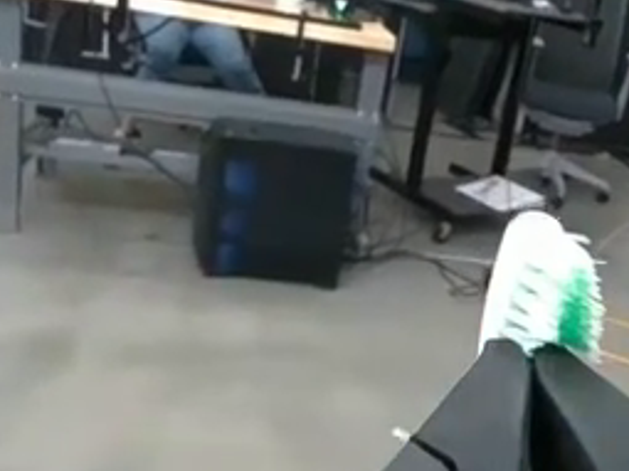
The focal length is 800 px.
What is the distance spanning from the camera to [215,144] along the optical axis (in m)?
2.546

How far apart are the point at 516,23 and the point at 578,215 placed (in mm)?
1099

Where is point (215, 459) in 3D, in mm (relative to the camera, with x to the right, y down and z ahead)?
(-211, 502, 1840)

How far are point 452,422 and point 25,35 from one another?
115.31 inches

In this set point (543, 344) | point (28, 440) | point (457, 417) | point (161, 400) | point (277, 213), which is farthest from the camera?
point (277, 213)

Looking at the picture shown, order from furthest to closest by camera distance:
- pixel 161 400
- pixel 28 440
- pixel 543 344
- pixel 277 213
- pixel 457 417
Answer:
pixel 277 213 > pixel 161 400 > pixel 28 440 > pixel 543 344 > pixel 457 417

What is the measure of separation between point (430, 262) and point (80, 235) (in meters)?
1.250

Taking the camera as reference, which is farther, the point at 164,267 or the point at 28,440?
the point at 164,267

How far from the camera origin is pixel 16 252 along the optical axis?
2684mm

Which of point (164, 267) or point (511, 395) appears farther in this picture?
point (164, 267)

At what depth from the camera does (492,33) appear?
10.674 ft

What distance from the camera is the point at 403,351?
7.878 feet

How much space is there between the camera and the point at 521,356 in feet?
0.320

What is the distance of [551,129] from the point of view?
384.1 centimetres

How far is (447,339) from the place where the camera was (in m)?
2.501

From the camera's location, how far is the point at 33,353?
216.3 centimetres

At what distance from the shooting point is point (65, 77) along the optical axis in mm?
2675

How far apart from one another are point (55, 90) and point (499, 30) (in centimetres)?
172.4

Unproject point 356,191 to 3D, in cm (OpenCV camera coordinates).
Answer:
(15.1, -14.9, 270.2)

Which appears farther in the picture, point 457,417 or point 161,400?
point 161,400

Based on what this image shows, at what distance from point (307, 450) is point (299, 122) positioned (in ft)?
3.869

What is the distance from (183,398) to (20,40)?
132.0 cm

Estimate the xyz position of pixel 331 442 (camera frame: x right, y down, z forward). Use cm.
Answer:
(4.9, 50.0, 194.2)
